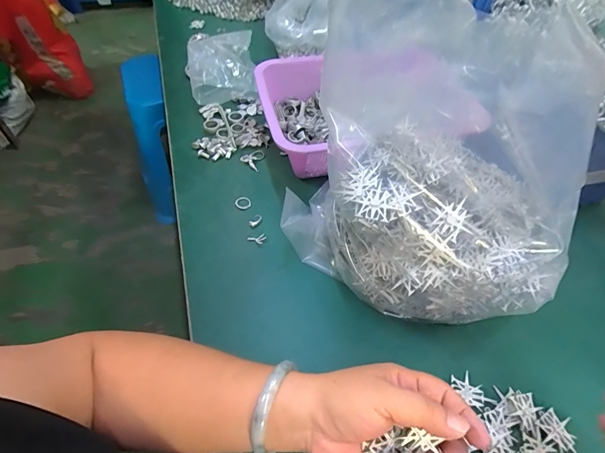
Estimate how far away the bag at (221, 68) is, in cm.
61.3
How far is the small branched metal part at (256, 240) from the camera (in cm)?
42.4
